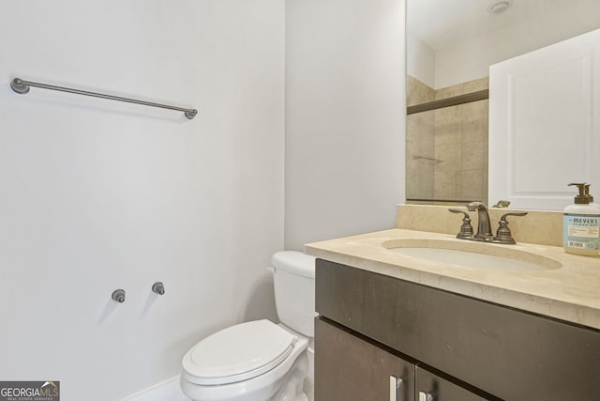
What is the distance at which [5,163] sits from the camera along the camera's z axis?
1013 mm

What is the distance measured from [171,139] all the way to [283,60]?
0.90m

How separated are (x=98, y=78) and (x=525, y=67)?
161 centimetres

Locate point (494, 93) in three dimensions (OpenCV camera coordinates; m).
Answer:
(0.67, -0.37, 0.96)

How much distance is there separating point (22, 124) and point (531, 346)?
1613 millimetres

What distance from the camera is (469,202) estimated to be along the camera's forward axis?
102cm

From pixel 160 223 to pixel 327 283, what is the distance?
954 millimetres

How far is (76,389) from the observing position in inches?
44.9

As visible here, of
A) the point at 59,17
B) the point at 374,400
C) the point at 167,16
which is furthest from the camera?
the point at 167,16

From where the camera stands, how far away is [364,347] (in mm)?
664

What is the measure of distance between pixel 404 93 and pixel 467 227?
64 centimetres

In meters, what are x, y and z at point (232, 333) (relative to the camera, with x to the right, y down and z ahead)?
(-0.30, 0.59, 1.24)

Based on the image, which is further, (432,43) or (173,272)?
(173,272)

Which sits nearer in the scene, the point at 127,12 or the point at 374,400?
the point at 374,400

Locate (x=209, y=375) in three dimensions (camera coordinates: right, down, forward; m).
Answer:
(-0.31, 0.60, 0.96)

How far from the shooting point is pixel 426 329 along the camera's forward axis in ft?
1.81

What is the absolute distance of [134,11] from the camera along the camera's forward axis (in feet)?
4.10

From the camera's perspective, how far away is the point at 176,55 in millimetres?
1365

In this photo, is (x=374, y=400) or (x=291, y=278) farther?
(x=291, y=278)

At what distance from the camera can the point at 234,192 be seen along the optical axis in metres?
1.58

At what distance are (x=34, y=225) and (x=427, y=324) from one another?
137 cm

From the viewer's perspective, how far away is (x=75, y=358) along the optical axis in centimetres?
114

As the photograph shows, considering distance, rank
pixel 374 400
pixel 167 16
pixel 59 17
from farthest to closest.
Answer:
pixel 167 16
pixel 59 17
pixel 374 400
